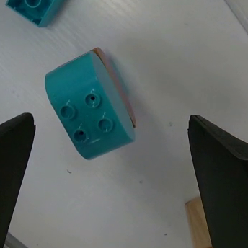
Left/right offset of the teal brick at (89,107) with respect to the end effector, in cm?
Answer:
About 1 cm left.
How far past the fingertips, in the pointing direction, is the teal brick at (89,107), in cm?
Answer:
About 1 cm.
